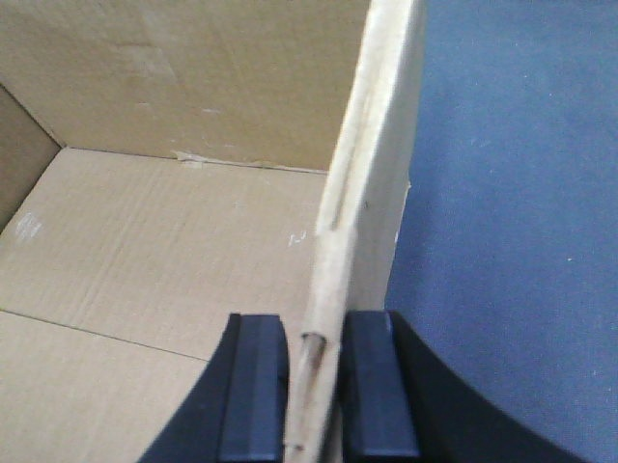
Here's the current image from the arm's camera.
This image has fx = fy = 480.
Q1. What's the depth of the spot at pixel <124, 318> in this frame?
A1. 31.9 centimetres

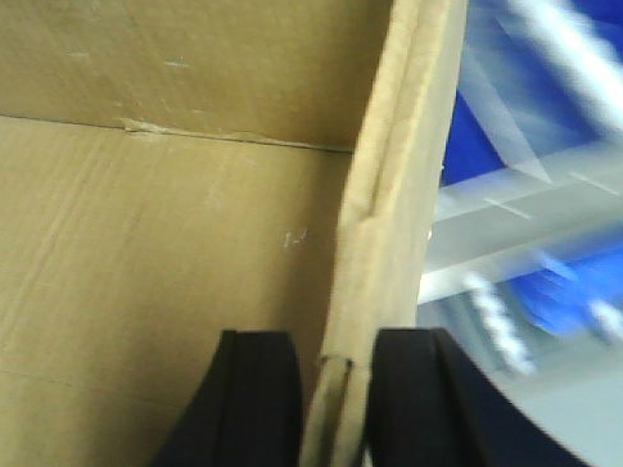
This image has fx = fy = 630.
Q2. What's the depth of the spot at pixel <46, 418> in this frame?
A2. 29.9 centimetres

